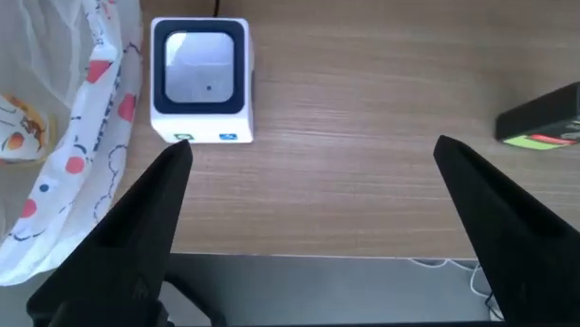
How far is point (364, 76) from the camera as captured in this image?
0.38m

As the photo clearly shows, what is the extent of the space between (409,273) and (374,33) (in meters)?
0.88

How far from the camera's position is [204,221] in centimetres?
32.6

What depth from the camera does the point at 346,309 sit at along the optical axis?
0.99 meters

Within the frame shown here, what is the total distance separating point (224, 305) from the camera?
0.96 m

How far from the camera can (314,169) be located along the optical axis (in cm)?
34.7

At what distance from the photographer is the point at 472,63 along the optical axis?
0.39 meters

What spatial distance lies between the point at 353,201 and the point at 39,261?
0.31 meters

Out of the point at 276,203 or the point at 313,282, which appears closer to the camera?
the point at 276,203

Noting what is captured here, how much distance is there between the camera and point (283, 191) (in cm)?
33.8

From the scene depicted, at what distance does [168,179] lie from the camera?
0.341 feet

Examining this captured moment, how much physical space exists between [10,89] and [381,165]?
408 mm

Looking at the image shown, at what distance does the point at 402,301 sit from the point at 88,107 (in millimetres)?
1044

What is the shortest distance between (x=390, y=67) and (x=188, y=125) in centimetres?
25.0

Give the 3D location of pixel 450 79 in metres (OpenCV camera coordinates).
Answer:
(0.197, -0.104, 0.384)

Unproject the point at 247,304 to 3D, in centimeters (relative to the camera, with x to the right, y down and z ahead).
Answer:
(-13.4, 44.1, 97.0)

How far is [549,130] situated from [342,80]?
8.52 inches

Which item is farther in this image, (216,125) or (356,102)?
(356,102)

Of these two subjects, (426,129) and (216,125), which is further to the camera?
(426,129)

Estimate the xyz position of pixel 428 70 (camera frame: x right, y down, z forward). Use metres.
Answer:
(0.170, -0.114, 0.384)

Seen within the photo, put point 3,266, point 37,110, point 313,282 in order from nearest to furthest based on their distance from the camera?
point 3,266
point 37,110
point 313,282

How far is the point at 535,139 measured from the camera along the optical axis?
0.34 meters

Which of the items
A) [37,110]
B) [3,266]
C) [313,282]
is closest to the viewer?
[3,266]
